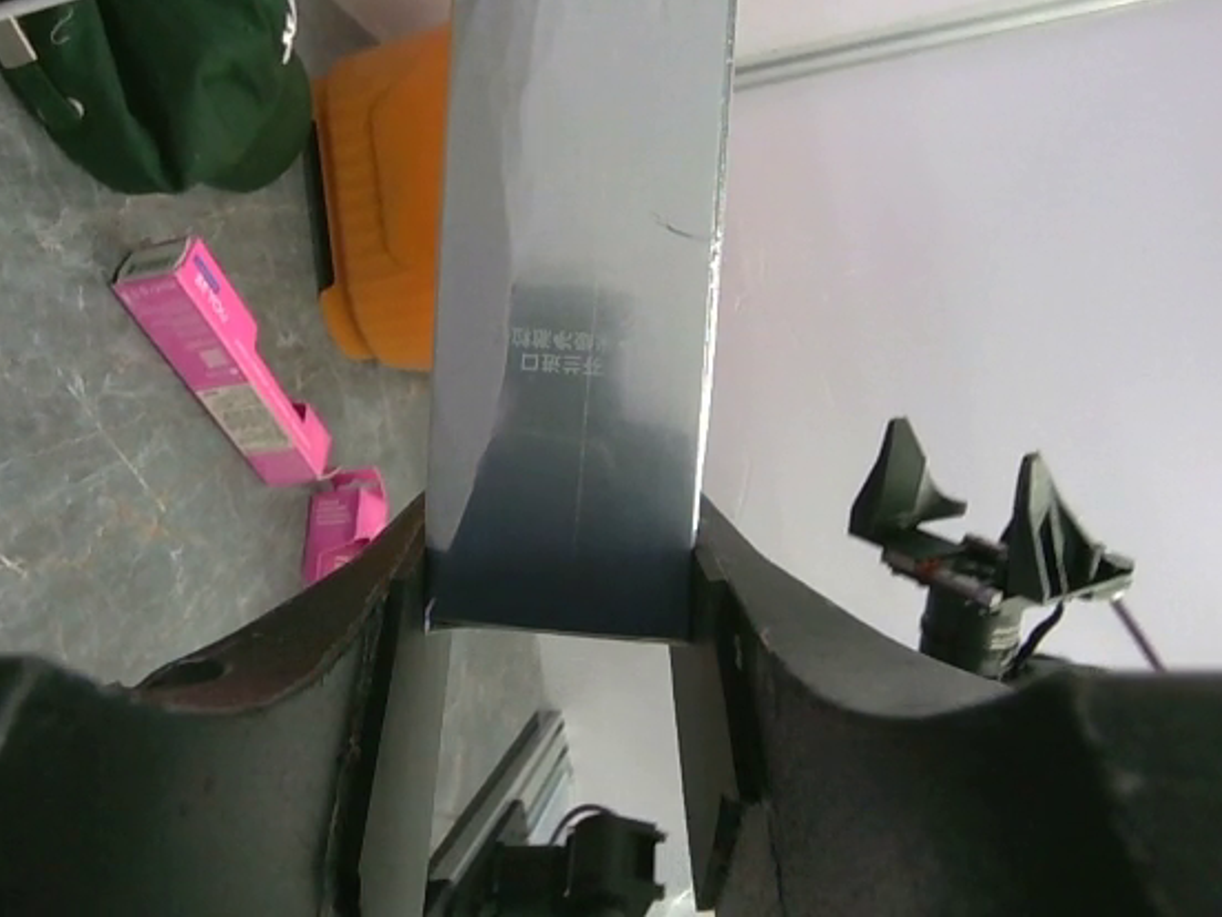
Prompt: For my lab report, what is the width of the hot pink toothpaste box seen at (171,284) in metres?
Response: 0.044

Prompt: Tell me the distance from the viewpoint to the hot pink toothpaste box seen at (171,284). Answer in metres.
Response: 0.420

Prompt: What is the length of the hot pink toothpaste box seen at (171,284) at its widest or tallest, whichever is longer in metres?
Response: 0.162

